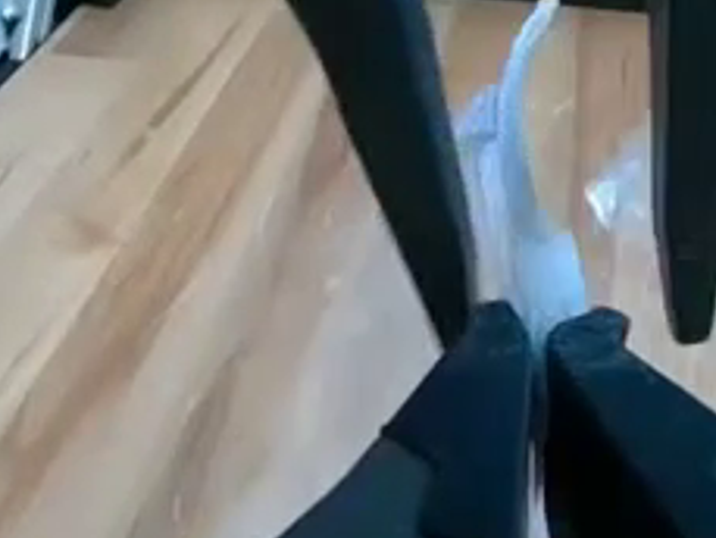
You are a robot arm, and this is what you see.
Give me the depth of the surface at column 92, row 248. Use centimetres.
37 cm
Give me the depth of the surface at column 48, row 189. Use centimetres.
40 cm
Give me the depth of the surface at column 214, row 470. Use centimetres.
30 cm
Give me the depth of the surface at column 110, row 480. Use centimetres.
30 cm
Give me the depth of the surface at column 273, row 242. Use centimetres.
37 cm
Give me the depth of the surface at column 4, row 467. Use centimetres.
30 cm
